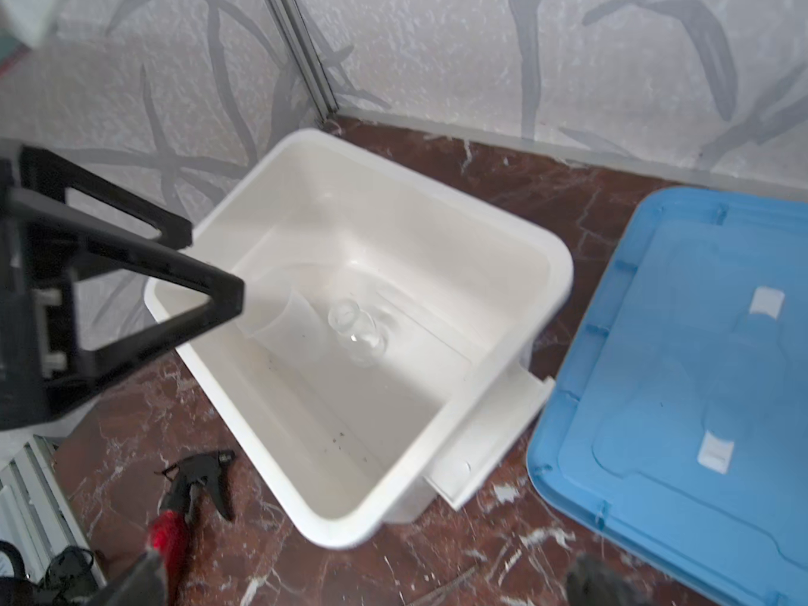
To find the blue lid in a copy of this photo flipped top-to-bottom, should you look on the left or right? right
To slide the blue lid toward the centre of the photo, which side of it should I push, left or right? right
